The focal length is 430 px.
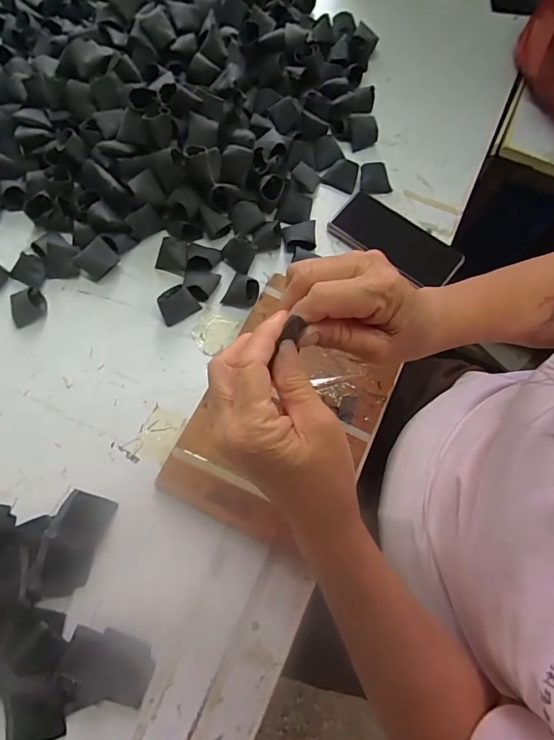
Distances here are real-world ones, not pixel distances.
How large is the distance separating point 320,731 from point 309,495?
1151 millimetres

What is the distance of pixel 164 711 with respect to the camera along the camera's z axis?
38.1cm

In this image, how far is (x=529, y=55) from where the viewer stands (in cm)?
63.7

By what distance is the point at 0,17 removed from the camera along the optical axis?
637mm

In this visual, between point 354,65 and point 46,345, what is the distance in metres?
0.568

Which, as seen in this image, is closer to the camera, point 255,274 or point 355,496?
point 355,496

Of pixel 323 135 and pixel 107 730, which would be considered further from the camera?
pixel 323 135

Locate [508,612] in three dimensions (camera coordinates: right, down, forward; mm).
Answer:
(131, 137, 243)

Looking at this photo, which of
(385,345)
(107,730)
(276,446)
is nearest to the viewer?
(276,446)

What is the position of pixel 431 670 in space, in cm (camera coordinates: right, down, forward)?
(9.3, 18.2, 26.1)

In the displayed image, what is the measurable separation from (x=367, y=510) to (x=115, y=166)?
0.498m

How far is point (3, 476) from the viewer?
0.442 m

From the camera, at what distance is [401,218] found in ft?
1.821

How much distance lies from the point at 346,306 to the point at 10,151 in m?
0.567

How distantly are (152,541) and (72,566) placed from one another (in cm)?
7.3

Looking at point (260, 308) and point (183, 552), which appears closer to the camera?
point (183, 552)

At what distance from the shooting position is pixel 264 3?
636 millimetres

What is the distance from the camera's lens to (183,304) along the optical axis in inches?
19.58

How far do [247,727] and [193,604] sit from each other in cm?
11.0

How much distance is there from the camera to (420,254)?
0.537 meters

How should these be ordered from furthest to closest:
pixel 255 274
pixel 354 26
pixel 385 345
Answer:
1. pixel 354 26
2. pixel 255 274
3. pixel 385 345

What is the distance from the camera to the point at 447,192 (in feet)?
1.925

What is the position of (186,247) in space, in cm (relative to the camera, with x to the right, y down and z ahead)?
(-11.1, -15.0, 52.7)
